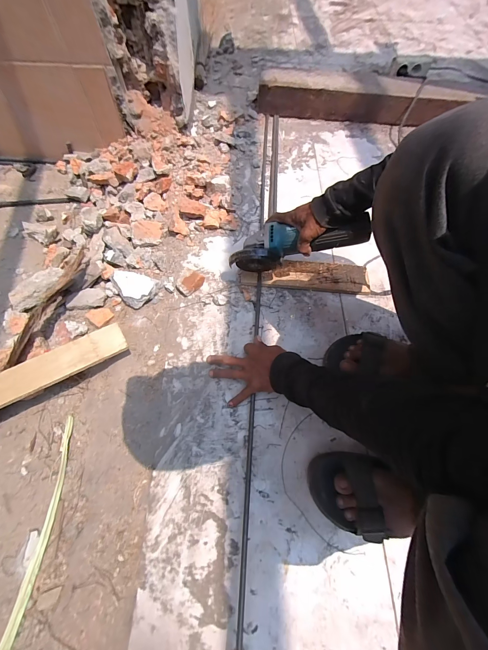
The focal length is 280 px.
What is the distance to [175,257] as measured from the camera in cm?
64.7

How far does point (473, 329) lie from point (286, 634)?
48.7cm

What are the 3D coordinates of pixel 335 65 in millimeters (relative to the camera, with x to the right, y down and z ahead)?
(333, -943, 1011)

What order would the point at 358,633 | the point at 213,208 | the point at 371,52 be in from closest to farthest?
the point at 358,633 → the point at 213,208 → the point at 371,52

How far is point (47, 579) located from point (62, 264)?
0.595 metres

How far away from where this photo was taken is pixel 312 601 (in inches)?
15.94

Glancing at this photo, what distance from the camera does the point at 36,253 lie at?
2.308 ft

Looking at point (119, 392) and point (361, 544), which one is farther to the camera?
point (119, 392)

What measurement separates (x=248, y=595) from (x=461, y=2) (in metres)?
2.335

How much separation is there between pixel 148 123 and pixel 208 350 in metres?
0.639

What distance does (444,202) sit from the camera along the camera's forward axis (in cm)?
25.3

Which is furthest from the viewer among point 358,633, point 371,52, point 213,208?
point 371,52

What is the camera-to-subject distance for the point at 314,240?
523mm

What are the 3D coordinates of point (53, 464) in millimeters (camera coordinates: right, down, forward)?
(-352, 260, 516)

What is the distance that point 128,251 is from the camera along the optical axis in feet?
2.196

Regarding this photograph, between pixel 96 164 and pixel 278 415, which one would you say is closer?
pixel 278 415

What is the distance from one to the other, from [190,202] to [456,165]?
56.6 cm

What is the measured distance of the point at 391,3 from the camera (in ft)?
4.187

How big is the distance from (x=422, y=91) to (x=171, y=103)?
73.0 centimetres

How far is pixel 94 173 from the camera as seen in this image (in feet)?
2.424

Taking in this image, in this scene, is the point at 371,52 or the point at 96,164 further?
the point at 371,52

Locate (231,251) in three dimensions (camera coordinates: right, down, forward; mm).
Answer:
(-30, -177, 667)

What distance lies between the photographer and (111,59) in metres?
0.632
